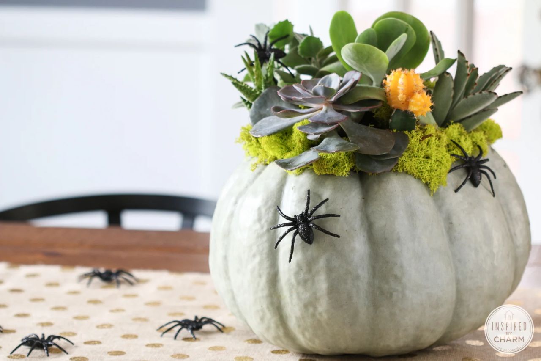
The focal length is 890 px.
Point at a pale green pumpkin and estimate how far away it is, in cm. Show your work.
Pixel: (372, 258)
Opposite edges: (210, 265), (528, 252)
Size in pixels = √((528 - 210)² + (265 - 252)²) = 318 px
Actual size ≈ 24.9 cm
Depth = focal length · actual size / size in pixels = 890 · 24.9 / 318 = 69.7 cm
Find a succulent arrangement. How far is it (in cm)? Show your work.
Pixel: (363, 100)
Opposite edges: (225, 75), (517, 95)
Size in pixels = √((517 - 225)² + (95 - 75)²) = 293 px
Actual size ≈ 23.1 cm
Depth = focal length · actual size / size in pixels = 890 · 23.1 / 293 = 70.2 cm
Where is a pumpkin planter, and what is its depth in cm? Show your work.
Pixel: (374, 218)
Opposite edges: (363, 353), (377, 20)
Size in pixels = √((377 - 363)² + (353 - 20)²) = 333 px
Actual size ≈ 26.1 cm
Depth = focal length · actual size / size in pixels = 890 · 26.1 / 333 = 69.8 cm
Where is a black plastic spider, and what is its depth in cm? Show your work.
Pixel: (303, 224)
Opposite edges: (274, 245), (328, 199)
Size in pixels = √((328 - 274)² + (245 - 199)²) = 71 px
Actual size ≈ 5.4 cm
Depth = focal length · actual size / size in pixels = 890 · 5.4 / 71 = 67.7 cm
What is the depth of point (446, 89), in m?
0.715
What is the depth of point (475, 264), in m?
0.705
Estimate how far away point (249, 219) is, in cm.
71.2
